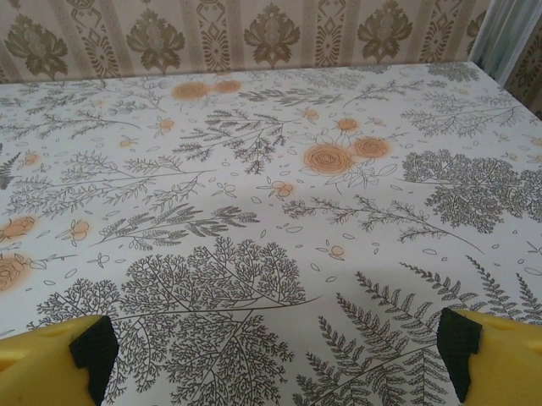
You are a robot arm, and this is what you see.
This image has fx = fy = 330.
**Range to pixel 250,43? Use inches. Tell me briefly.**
The distance between the lens and pixel 250,43 is 16.1 in.

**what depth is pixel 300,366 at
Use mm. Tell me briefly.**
Pixel 300,366 lies at roughly 164 mm from the camera.

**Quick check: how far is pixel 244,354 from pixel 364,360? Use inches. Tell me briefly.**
A string stretched from pixel 244,354 to pixel 364,360 would measure 2.4 in.

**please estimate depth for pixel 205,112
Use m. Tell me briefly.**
Pixel 205,112 lies at roughly 0.329 m from the camera.

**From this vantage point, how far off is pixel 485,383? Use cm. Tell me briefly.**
The camera is separated from pixel 485,383 by 7.5 cm.

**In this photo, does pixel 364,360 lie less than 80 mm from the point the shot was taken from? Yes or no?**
no

